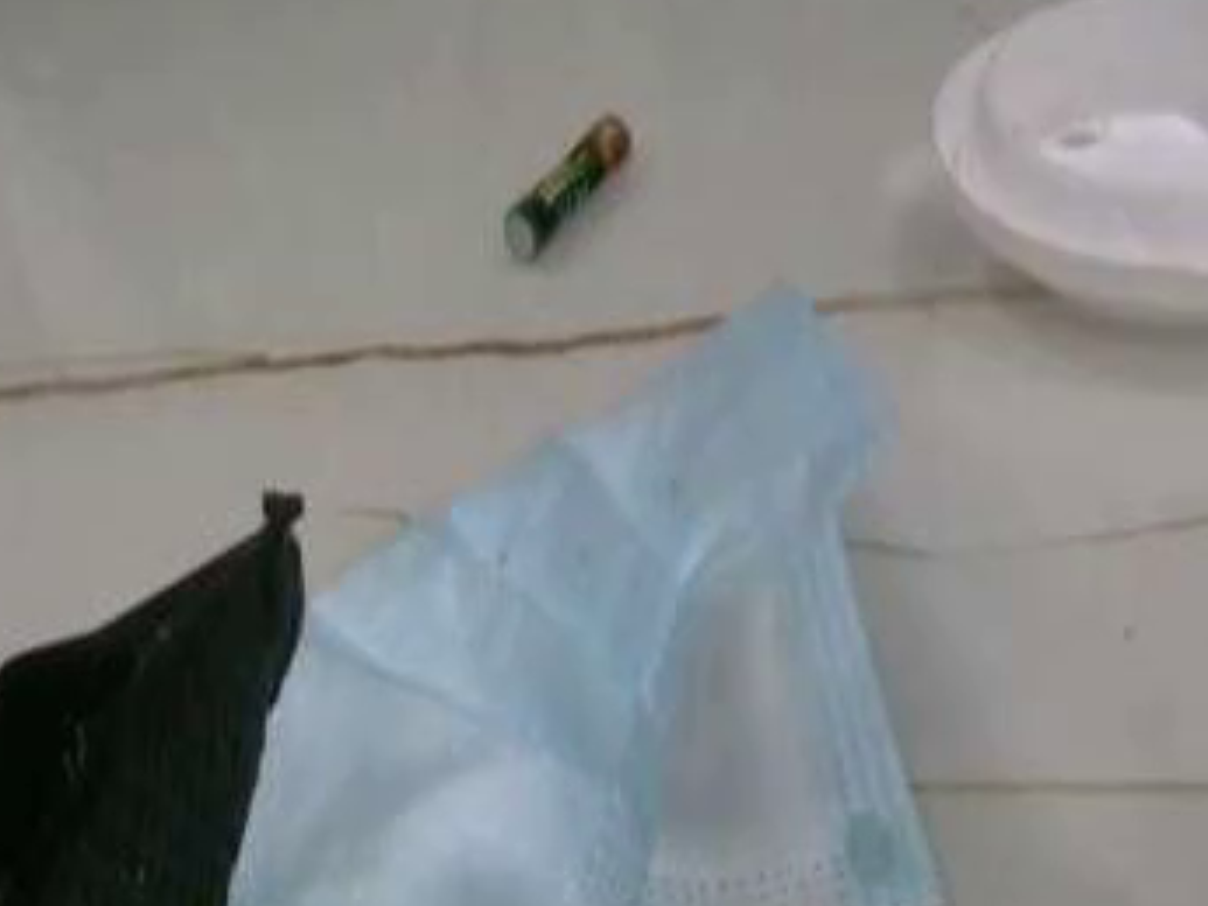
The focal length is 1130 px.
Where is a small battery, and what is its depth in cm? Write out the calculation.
Position in the image: (593, 159)
Endpoints: (508, 250), (625, 124)
Size in pixels = sqrt((625 - 508)^2 + (250 - 124)^2) = 172 px
Actual size: about 4.1 cm
Depth = focal length * actual size / size in pixels = 1130 * 4.1 / 172 = 26.9 cm
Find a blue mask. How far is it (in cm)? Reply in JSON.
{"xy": [579, 743], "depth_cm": 16.3}
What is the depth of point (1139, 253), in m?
0.198
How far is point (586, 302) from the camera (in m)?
0.242
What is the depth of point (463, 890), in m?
0.151
